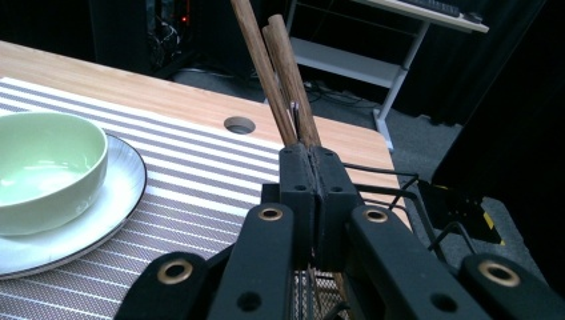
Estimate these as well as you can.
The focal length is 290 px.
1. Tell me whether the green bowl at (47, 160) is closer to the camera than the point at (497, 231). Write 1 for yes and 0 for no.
1
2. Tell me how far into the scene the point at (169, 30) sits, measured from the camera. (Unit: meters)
approximately 1.695 meters
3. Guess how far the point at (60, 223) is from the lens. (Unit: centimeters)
approximately 24.3 centimeters
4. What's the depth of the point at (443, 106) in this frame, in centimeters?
approximately 202.0 centimeters
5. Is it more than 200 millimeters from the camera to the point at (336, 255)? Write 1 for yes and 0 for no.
0
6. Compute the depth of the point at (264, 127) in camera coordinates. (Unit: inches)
approximately 18.4 inches
